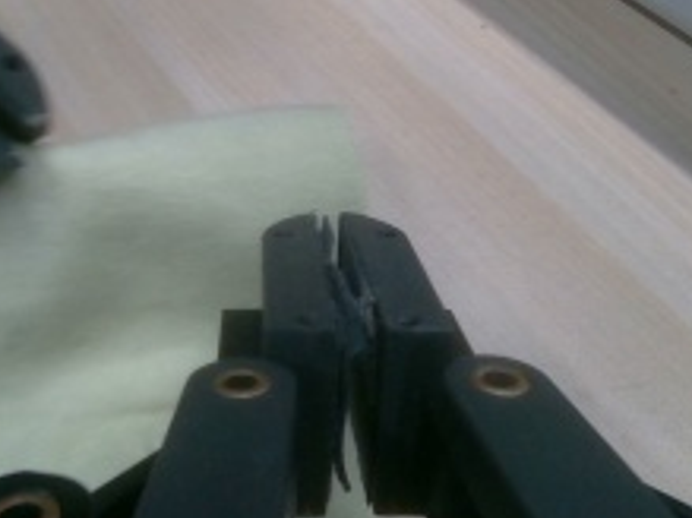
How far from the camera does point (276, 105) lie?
0.574ft

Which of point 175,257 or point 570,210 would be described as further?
point 570,210

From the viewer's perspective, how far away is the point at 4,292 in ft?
0.323

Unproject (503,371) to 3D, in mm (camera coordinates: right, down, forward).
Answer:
(15, 11, 69)

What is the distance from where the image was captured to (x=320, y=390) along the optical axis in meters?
0.071

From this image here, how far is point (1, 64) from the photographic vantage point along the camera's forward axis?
0.340ft

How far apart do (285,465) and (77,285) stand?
0.204 feet

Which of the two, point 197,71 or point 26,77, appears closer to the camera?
point 26,77

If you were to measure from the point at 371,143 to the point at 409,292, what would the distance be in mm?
99

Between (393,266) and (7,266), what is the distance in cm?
6.0

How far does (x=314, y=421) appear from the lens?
71mm

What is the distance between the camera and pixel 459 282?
0.495 ft

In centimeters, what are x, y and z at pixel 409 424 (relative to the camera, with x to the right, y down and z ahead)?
(0.6, 1.7, 7.2)

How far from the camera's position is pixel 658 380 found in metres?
0.141

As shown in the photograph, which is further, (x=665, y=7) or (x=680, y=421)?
(x=665, y=7)

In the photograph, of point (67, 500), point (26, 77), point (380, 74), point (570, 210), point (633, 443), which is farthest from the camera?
point (380, 74)

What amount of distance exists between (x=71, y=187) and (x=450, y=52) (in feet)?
0.368

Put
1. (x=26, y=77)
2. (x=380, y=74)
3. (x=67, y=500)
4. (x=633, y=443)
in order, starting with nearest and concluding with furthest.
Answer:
(x=67, y=500)
(x=26, y=77)
(x=633, y=443)
(x=380, y=74)

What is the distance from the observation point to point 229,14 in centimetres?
19.2

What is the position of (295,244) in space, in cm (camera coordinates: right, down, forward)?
(-0.6, -0.2, 8.6)

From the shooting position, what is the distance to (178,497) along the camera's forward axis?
5.0cm

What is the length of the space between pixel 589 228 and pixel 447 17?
0.073m

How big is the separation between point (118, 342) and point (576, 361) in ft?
0.291
